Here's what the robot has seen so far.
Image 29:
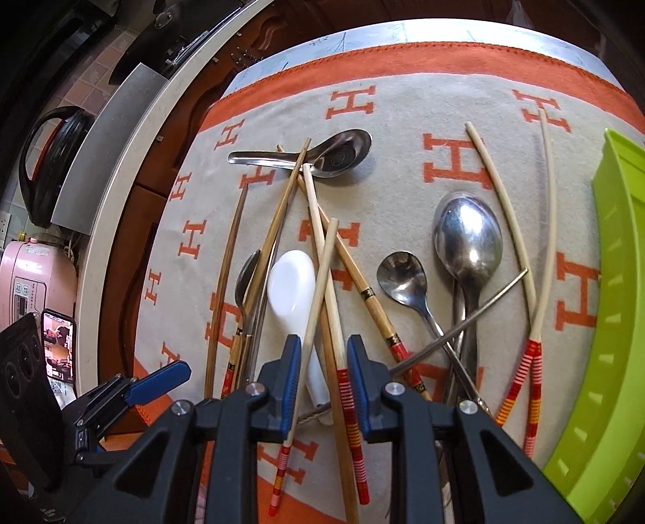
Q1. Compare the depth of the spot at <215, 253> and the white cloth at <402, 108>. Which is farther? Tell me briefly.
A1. That would be the spot at <215, 253>.

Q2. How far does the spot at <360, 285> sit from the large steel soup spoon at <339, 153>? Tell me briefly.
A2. 10.0 cm

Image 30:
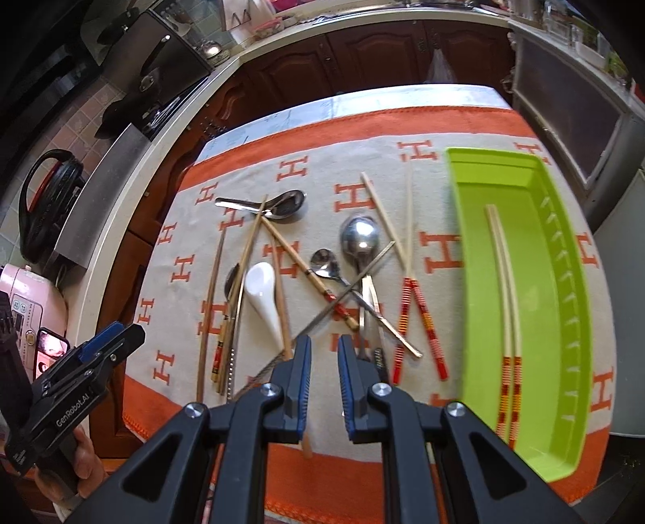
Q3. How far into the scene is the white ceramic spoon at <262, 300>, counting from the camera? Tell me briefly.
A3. Around 23.9 cm.

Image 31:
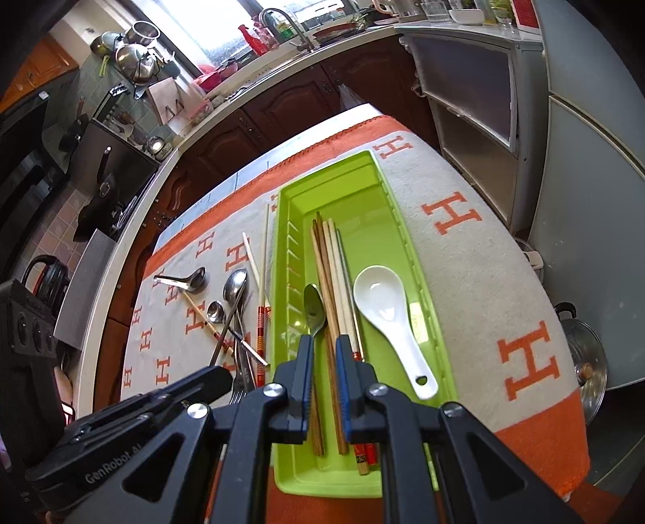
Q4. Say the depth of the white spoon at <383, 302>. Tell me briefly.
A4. The white spoon at <383, 302> sits about 19.2 cm away.

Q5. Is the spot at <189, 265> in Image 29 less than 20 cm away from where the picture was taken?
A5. no

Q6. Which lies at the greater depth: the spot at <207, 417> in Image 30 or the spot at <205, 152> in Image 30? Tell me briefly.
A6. That's the spot at <205, 152> in Image 30.

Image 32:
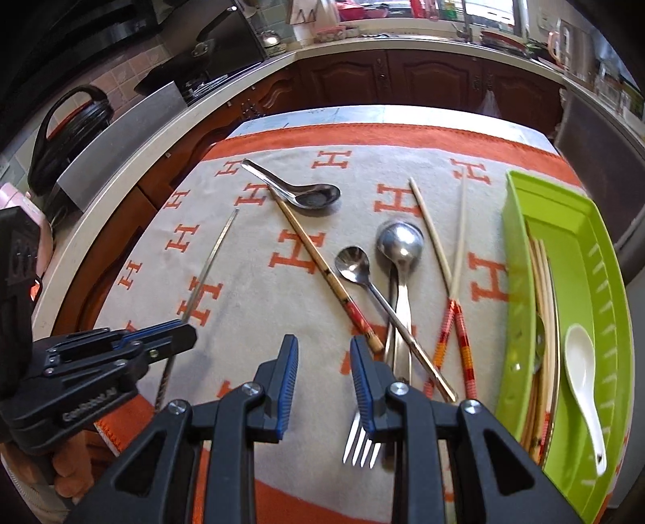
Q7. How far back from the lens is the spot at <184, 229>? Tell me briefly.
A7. Close to 29.1 cm.

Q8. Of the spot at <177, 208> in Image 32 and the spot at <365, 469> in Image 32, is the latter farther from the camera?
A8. no

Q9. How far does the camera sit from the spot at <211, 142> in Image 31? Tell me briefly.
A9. 88.9 cm or so.

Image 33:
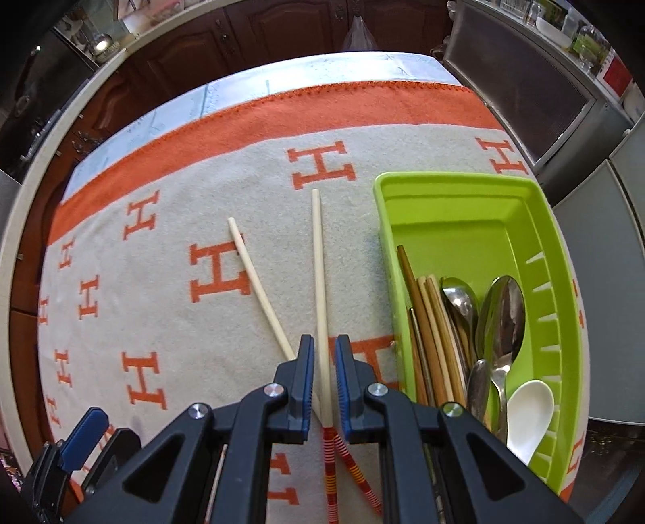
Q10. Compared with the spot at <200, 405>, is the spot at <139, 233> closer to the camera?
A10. no

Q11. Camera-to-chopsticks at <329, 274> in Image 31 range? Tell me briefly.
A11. 23.1 cm or so.

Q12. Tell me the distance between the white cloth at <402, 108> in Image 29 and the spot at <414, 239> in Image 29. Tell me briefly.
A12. ~11.7 cm

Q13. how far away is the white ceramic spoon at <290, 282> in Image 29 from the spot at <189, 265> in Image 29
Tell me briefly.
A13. Approximately 15.3 cm.

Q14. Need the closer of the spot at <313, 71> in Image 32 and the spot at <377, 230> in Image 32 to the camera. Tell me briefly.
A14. The spot at <377, 230> in Image 32, it seems.

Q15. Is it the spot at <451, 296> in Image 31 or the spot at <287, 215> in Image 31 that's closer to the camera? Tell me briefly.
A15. The spot at <451, 296> in Image 31 is the nearer one.

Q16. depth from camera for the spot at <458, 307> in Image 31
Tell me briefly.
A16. Close to 16.8 cm.

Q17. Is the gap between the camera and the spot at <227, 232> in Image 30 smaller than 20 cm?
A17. no

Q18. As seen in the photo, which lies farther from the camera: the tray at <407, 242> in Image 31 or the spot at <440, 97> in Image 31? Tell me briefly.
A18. The spot at <440, 97> in Image 31, it's more distant.

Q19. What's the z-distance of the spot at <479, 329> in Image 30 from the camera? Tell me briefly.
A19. 17.4 cm.

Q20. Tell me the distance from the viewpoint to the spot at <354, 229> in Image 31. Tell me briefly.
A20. The spot at <354, 229> in Image 31 sits about 25.5 cm away.

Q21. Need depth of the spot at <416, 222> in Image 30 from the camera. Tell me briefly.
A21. Its depth is about 23.3 cm.

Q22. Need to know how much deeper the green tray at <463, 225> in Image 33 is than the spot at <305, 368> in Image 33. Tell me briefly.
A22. Around 5.7 cm deeper.

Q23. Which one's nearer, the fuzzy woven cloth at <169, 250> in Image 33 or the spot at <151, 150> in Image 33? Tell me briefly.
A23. Going with the fuzzy woven cloth at <169, 250> in Image 33.

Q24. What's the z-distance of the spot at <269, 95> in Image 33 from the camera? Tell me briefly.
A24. About 20.6 cm.

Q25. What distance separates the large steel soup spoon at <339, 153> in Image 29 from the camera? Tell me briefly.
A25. Roughly 16.5 cm from the viewpoint.

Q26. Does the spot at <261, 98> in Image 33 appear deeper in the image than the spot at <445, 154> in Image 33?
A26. yes

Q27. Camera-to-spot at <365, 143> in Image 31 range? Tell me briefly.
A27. That's 33.0 cm.

